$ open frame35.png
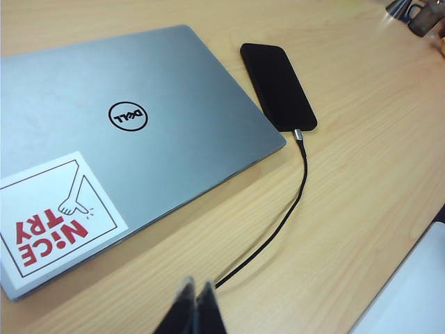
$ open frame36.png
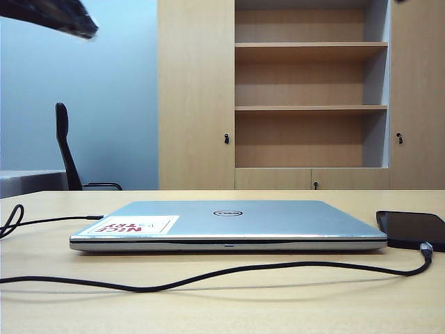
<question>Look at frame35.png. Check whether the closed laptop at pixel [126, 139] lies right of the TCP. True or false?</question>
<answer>false</answer>
